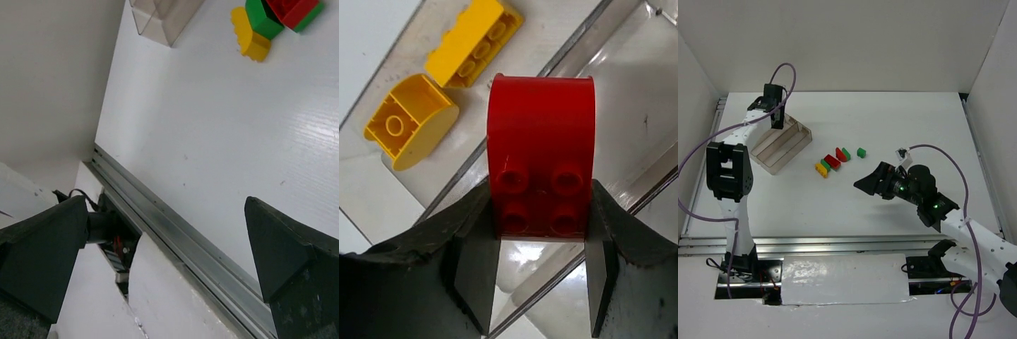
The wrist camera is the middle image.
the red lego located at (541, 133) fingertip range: 1.7 in
